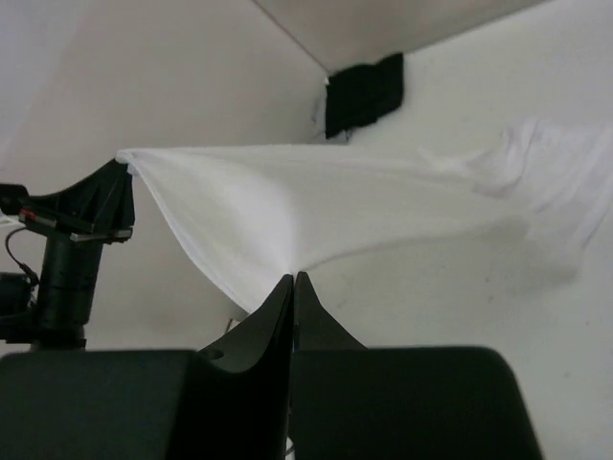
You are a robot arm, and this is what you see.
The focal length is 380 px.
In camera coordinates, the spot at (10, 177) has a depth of 25.5 inches.
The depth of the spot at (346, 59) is 39.6 inches.
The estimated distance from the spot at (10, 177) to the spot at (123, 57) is 12.3 inches.
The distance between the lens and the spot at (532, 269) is 18.6 inches.
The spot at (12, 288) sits 15.5 inches from the camera.
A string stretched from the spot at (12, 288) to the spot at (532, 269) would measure 23.7 inches.
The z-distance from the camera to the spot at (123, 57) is 29.3 inches.
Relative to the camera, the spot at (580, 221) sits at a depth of 17.8 inches.
